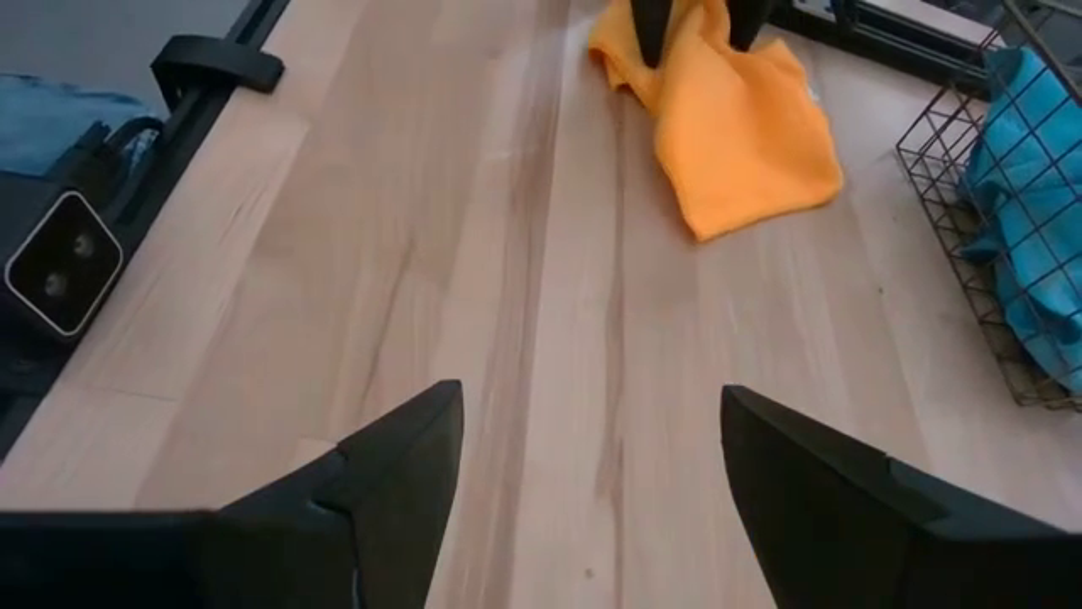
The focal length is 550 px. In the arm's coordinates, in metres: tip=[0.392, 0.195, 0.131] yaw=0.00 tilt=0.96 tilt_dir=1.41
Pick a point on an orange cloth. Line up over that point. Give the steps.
Orange cloth: at (741, 137)
Going straight down, the gripper lands at: (496, 535)
Gap right in the image ≈ 0.153 m
Gap up in the image ≈ 0.261 m
Image right, in the arm's axes = (cos(yaw), sin(yaw)) = (cos(0.00), sin(0.00)) = (1.000, 0.000)
Image up, in the arm's axes = (-sin(yaw), cos(yaw)) = (0.000, 1.000)
Move = gap right · image right + gap up · image up = 0.153 · (1.000, 0.000) + 0.261 · (0.000, 1.000) = (0.153, 0.261) m
Goal = tip + move = (0.392, 0.195) + (0.153, 0.261) = (0.545, 0.456) m
Distance to move = √(0.153² + 0.261²) = 0.303 m
Lined up before the move (within 0.02 m)? 0.303 ≥ 0.02, so no
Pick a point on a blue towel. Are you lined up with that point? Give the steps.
Blue towel: at (1020, 188)
Going straight down, the gripper lands at: (496, 535)
Gap right in the image ≈ 0.332 m
Gap up in the image ≈ 0.223 m
Image right, in the arm's axes = (cos(yaw), sin(yaw)) = (cos(0.00), sin(0.00)) = (1.000, 0.000)
Image up, in the arm's axes = (-sin(yaw), cos(yaw)) = (0.000, 1.000)
Move = gap right · image right + gap up · image up = 0.332 · (1.000, 0.000) + 0.223 · (0.000, 1.000) = (0.332, 0.223) m
Goal = tip + move = (0.392, 0.195) + (0.332, 0.223) = (0.724, 0.418) m
Distance to move = √(0.332² + 0.223²) = 0.400 m
Lined up (within 0.02 m)? 0.400 ≥ 0.02, so no
